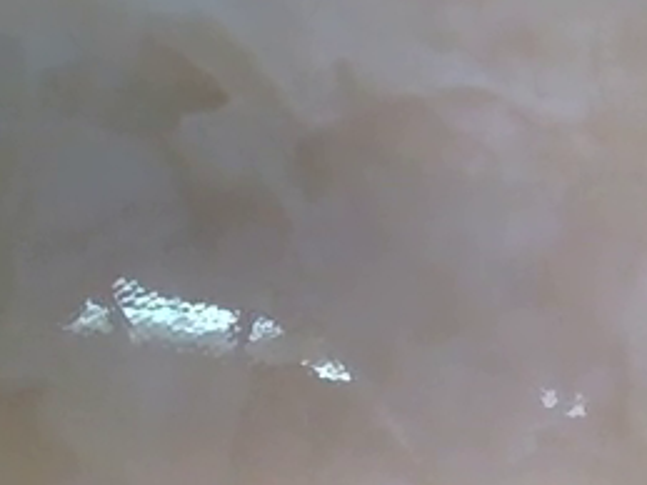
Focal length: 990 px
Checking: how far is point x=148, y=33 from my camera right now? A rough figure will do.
13 cm.
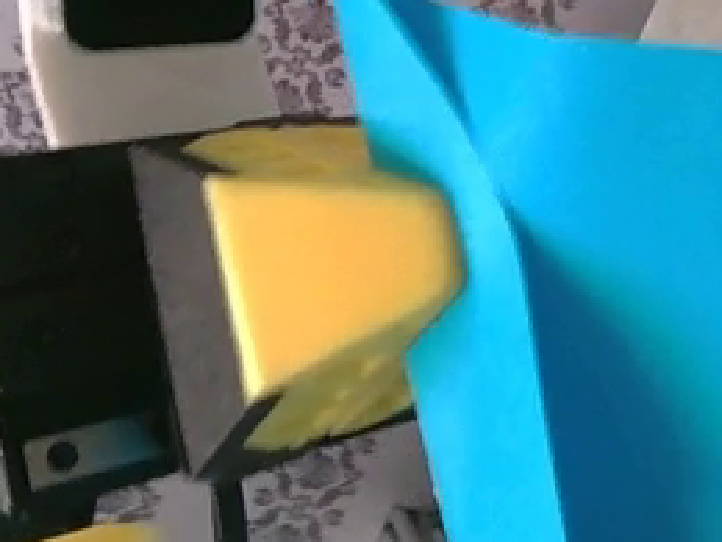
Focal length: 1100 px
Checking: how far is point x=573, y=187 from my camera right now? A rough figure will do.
11 cm.
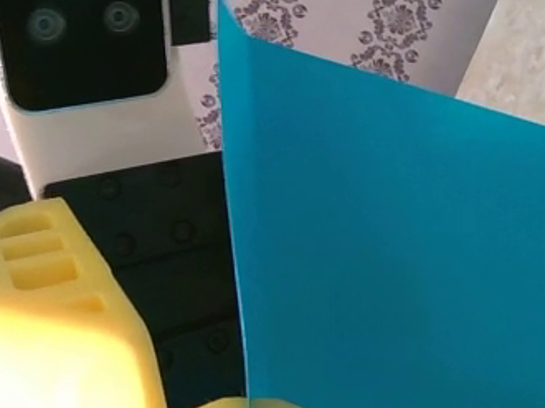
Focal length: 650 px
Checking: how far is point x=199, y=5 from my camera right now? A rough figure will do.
16 cm.
